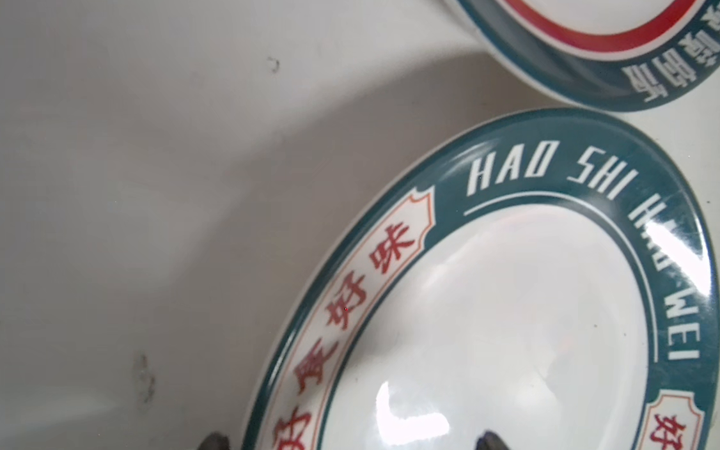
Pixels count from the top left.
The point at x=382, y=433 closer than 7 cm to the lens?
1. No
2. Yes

1. No

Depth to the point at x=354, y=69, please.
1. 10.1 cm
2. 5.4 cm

1. 10.1 cm

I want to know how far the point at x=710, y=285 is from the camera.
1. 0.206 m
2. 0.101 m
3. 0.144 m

3. 0.144 m

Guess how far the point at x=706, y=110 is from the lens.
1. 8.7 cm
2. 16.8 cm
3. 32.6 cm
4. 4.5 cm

2. 16.8 cm

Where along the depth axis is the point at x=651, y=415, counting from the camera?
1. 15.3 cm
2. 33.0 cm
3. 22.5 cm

1. 15.3 cm

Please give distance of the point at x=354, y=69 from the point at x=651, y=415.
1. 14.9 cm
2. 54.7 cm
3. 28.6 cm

1. 14.9 cm

